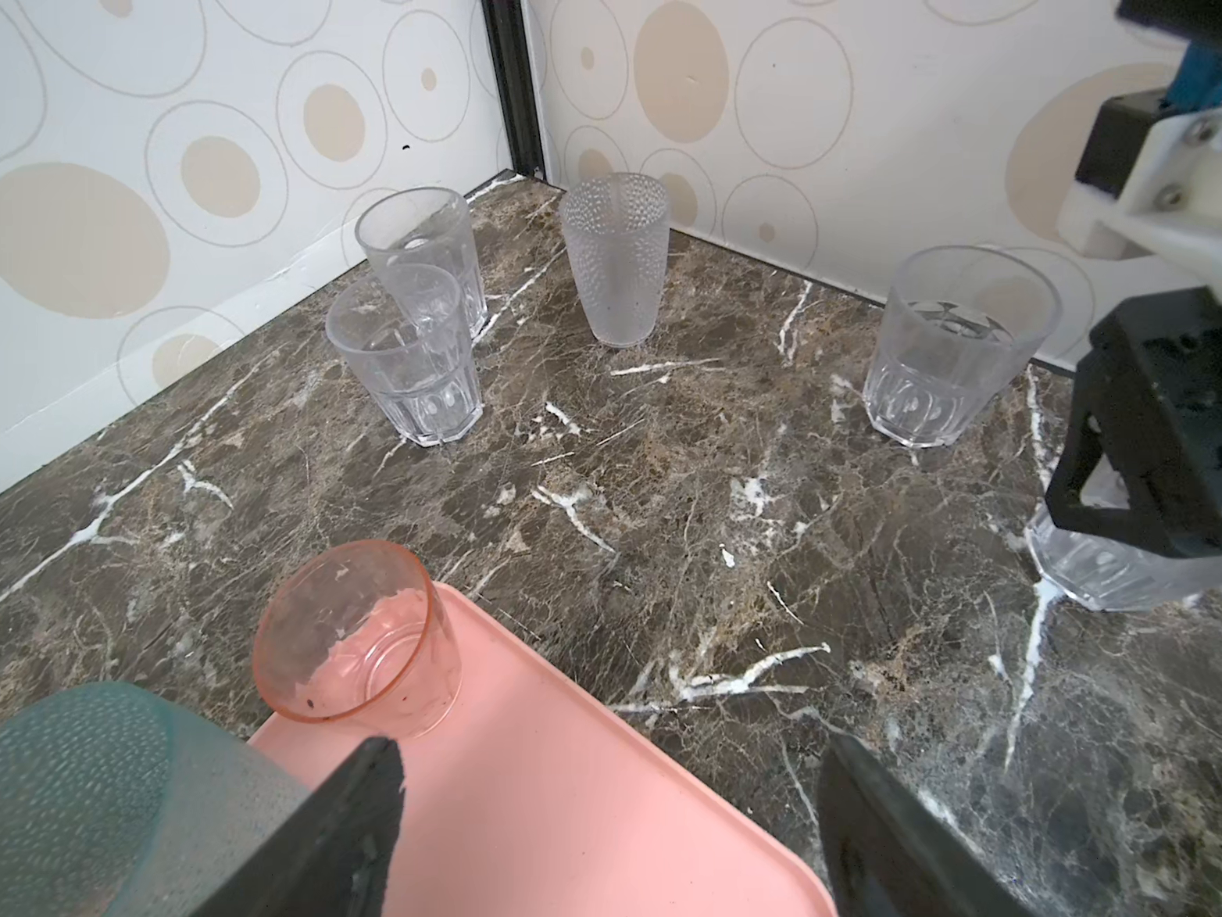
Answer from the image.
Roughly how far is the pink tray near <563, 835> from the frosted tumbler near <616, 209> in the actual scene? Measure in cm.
approx 36.7 cm
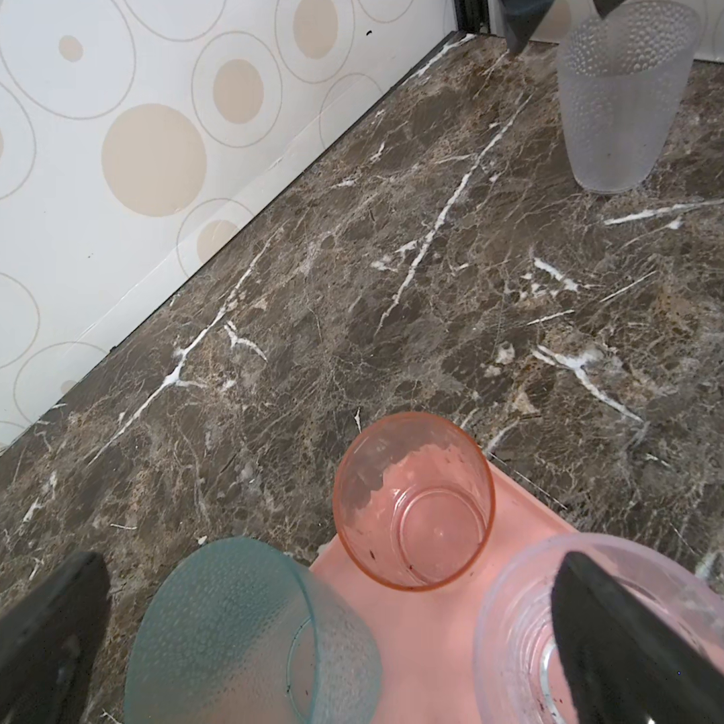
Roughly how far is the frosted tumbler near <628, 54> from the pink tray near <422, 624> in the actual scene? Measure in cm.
approx 35.6 cm
